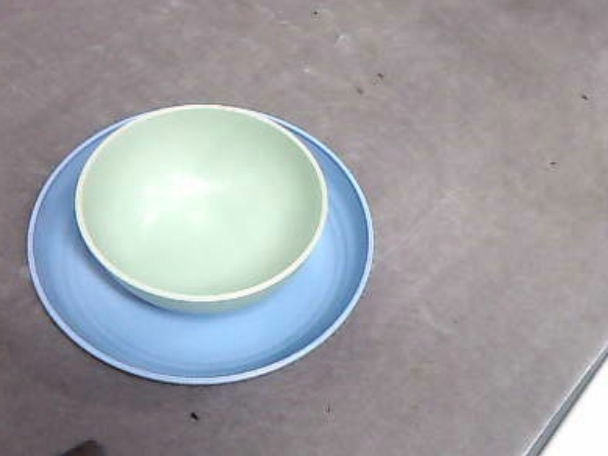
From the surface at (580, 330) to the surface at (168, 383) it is 25.7 centimeters.
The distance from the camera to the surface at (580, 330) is 43.8 centimeters.
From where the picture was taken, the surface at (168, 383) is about 40.3 centimeters away.
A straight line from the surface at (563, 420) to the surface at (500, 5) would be 37.3 centimeters long.
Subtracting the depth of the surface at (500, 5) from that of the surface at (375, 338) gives -18.9 centimeters.
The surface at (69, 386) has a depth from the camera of 39.9 centimeters.
